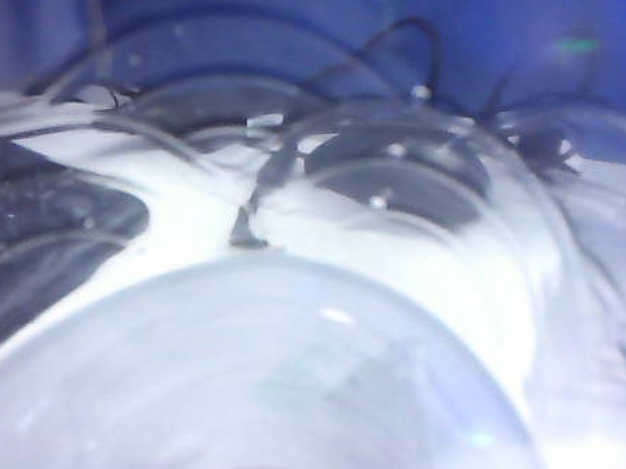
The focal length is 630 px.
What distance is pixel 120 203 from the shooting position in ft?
1.022

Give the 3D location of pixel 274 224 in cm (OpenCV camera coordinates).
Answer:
(-2.0, -0.5, 32.9)

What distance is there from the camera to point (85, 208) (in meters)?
0.301

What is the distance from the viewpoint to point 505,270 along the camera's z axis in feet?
1.010

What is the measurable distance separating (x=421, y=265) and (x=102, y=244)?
0.148m

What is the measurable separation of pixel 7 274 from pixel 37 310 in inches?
0.73

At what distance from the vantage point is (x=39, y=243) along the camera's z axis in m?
0.274

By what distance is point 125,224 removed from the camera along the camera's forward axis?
30.3 cm

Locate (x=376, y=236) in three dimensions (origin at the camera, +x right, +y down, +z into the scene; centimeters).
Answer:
(3.3, 0.1, 32.4)

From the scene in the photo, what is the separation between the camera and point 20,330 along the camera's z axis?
0.248m

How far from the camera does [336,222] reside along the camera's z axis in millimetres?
333

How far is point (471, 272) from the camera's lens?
0.997 feet

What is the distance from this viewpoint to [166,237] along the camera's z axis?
312mm

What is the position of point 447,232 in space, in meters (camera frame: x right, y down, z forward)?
(0.071, -0.001, 0.332)
